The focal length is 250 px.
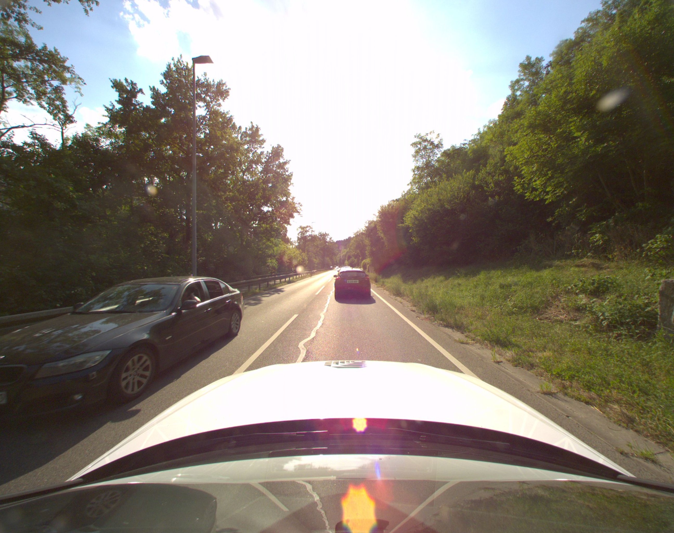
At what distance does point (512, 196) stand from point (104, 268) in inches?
670

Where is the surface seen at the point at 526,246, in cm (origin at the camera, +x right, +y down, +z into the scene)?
(746, -74, 1018)

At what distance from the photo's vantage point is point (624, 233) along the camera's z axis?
22.6 ft

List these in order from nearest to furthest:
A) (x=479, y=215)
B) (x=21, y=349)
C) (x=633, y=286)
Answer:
(x=633, y=286)
(x=21, y=349)
(x=479, y=215)

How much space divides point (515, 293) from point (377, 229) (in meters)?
27.0

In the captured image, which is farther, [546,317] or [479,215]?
[479,215]

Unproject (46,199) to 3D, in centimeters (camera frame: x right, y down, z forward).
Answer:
(-927, -204, 791)

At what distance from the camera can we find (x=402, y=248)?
2447 centimetres

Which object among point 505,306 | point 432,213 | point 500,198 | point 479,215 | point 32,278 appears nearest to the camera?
point 505,306

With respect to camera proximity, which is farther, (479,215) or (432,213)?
(432,213)

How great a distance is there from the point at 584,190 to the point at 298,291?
14095 mm

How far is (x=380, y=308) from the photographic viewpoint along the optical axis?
9215mm

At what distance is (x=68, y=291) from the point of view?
8435mm

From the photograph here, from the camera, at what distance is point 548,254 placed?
31.4 ft

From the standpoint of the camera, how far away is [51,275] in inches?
330

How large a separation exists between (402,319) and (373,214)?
21410 millimetres

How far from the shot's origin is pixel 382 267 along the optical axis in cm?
3483

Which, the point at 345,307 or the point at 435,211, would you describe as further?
the point at 435,211

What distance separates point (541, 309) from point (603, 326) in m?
1.62

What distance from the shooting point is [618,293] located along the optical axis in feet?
16.3

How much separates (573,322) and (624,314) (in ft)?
2.29

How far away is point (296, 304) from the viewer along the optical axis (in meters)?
10.6

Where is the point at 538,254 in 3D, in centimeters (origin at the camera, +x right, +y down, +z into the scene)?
(746, -41, 958)
